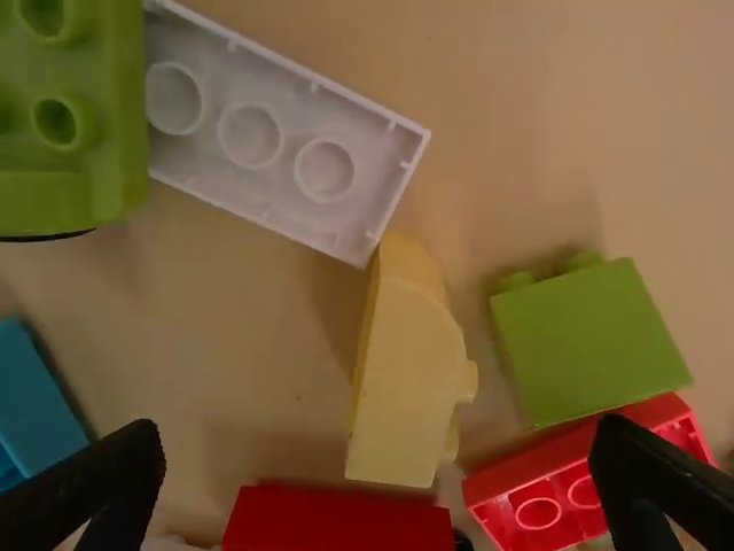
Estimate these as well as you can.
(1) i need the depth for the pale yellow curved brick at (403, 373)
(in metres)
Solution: Around 0.087 metres
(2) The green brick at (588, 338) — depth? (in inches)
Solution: Around 3.8 inches
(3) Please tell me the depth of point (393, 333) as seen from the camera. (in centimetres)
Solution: Around 8.4 centimetres
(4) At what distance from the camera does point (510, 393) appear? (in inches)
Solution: Around 5.0 inches
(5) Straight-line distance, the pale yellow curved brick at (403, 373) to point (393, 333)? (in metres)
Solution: Around 0.009 metres
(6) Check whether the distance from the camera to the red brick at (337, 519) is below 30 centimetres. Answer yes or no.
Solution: Yes
